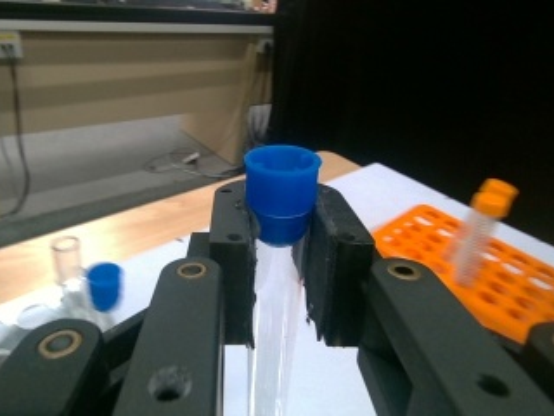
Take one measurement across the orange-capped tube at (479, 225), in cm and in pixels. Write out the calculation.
Actual size ≈ 8.9 cm
Endpoints: (453, 276), (503, 181)
Size in pixels = √((503 - 453)² + (276 - 181)²) = 107 px
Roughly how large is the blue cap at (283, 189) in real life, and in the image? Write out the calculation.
Actual size ≈ 2.5 cm
Endpoints: (283, 144), (283, 245)
Size in pixels = 245 - 144 = 101 px
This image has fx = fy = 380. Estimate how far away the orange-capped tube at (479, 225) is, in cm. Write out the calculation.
Depth = focal length × actual size / size in pixels = 380 × 8.9 / 107 = 31.6 cm
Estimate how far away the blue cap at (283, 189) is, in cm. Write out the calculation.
Depth = focal length × actual size / size in pixels = 380 × 2.5 / 101 = 9.4 cm
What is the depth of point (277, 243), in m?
0.093
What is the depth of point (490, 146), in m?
1.011
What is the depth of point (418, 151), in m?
1.194
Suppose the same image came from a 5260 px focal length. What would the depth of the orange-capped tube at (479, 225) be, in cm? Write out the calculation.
Depth = focal length × actual size / size in pixels = 5260 × 8.9 / 107 = 437.5 cm
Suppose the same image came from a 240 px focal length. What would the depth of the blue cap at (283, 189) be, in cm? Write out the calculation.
Depth = focal length × actual size / size in pixels = 240 × 2.5 / 101 = 5.9 cm
